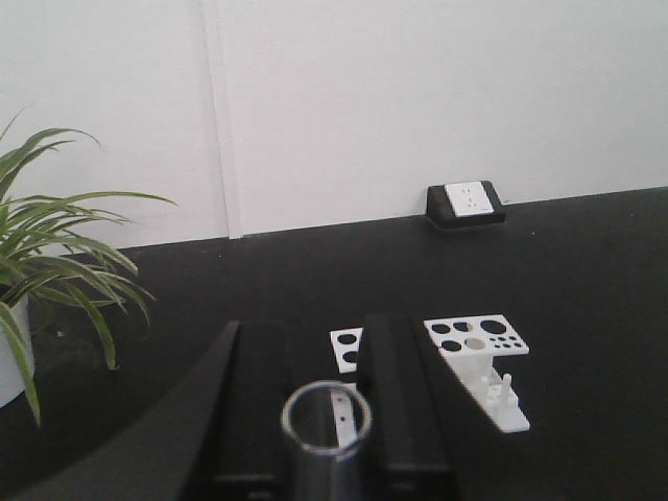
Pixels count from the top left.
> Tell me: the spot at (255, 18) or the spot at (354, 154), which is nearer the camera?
The spot at (255, 18)
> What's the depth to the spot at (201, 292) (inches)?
~34.9 inches
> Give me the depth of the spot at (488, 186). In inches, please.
~45.6 inches
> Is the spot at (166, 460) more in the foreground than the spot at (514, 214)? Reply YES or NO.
YES
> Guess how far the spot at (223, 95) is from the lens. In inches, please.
~38.3 inches
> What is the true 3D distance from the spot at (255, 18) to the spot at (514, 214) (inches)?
~27.2 inches
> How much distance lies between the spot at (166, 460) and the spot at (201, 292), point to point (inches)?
~33.2 inches
